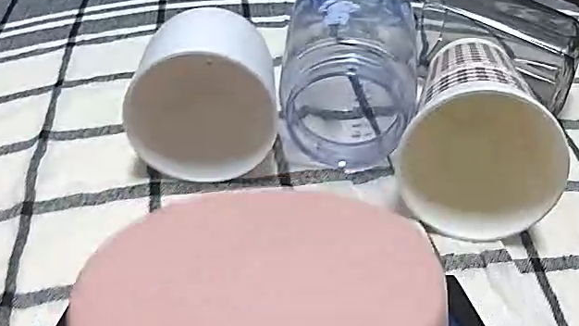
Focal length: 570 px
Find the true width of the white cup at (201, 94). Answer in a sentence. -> The real width of the white cup at (201, 94) is roughly 0.064 metres.
